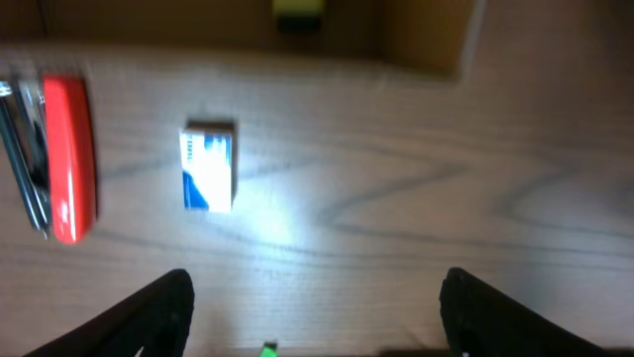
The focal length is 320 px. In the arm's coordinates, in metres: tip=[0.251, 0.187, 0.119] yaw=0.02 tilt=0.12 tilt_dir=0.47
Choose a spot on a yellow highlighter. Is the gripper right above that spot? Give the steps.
Yellow highlighter: at (304, 24)
Going straight down, the gripper lands at: (294, 156)
Gap right in the image ≈ 0.006 m
Gap up in the image ≈ 0.080 m
Image right, in the arm's axes = (cos(yaw), sin(yaw)) = (cos(0.02), sin(0.02)) = (1.000, 0.020)
Image up, in the arm's axes = (-sin(yaw), cos(yaw)) = (-0.020, 1.000)
Move = gap right × image right + gap up × image up = 0.006 × (1.000, 0.020) + 0.080 × (-0.020, 1.000) = (0.004, 0.080) m
Target = tip + move = (0.251, 0.187) + (0.004, 0.080) = (0.255, 0.267) m
Length of the move = √(0.004² + 0.080²) = 0.080 m
Lined up (within 0.02 m)? 0.080 ≥ 0.02, so no
